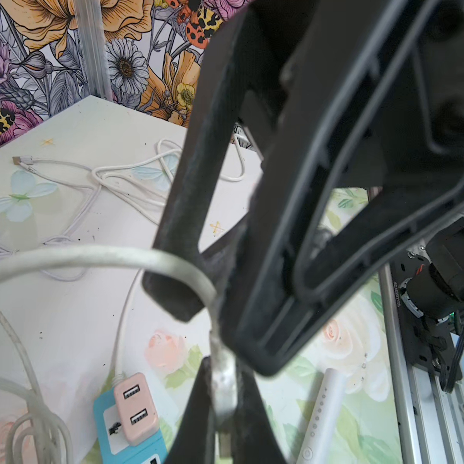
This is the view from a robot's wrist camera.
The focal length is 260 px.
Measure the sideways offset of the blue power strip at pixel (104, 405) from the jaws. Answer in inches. left by 4.5 inches
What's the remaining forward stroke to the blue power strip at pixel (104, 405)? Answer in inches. 3.3 inches
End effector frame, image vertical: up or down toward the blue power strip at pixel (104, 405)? down
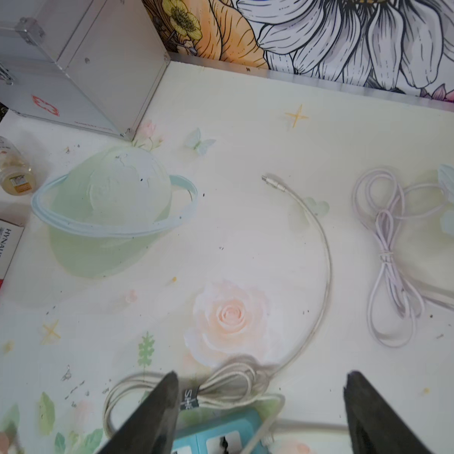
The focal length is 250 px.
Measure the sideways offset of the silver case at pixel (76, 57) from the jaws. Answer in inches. left by 8.6 inches
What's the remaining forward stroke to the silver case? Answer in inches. 11.3 inches
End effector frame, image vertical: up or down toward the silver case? up
